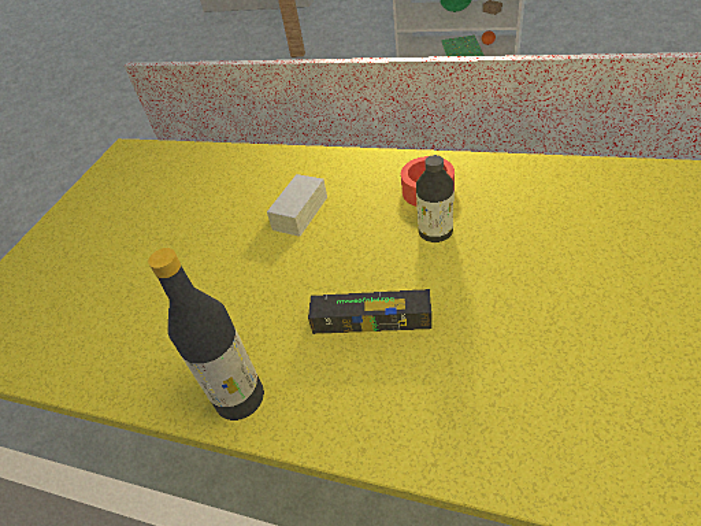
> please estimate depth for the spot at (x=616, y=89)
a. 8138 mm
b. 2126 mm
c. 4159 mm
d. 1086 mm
d
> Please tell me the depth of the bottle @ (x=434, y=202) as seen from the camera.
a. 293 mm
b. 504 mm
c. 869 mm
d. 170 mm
c
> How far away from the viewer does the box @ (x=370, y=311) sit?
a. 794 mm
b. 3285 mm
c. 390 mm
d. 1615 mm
a
